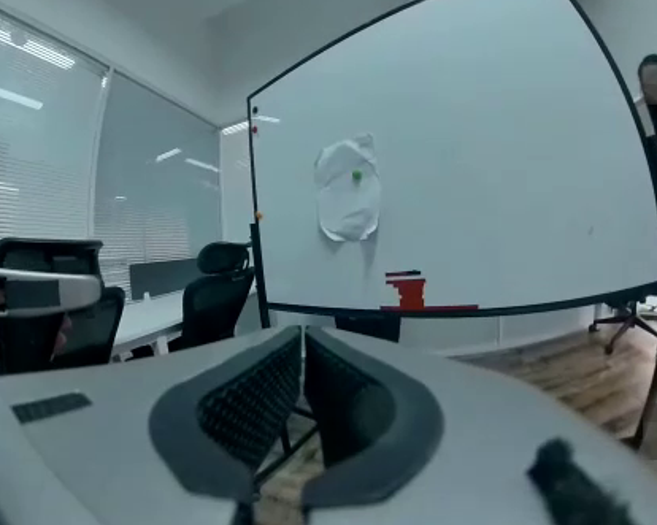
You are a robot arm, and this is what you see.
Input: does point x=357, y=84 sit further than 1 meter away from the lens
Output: no
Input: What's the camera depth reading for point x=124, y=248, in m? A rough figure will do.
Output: 1.3 meters
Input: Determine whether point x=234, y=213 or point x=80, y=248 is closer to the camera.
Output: point x=80, y=248
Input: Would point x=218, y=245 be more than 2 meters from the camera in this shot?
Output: no
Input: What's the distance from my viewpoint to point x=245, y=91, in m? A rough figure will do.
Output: 2.0 meters
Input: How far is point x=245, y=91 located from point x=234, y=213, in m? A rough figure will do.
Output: 1.3 meters
